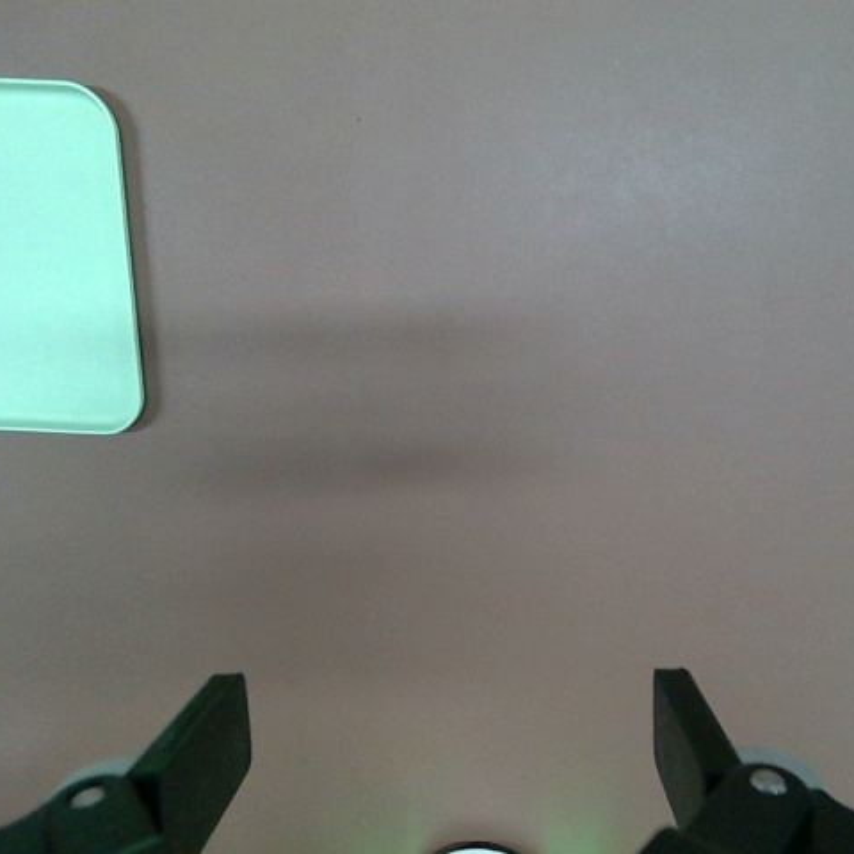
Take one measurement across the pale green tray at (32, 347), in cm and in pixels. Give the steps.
True span ≈ 27.3 cm
Edges: (33, 80), (33, 429)
Apparent span = 429 - 80 = 349 px
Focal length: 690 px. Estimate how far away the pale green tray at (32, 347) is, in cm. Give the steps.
Depth = focal length * true span / apparent span = 690 * 27.3 / 349 = 54.0 cm
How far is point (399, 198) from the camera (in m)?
0.515
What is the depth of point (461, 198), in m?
0.513
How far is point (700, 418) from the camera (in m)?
0.551
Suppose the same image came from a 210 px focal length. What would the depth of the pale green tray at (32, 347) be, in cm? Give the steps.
Depth = focal length * true span / apparent span = 210 * 27.3 / 349 = 16.4 cm
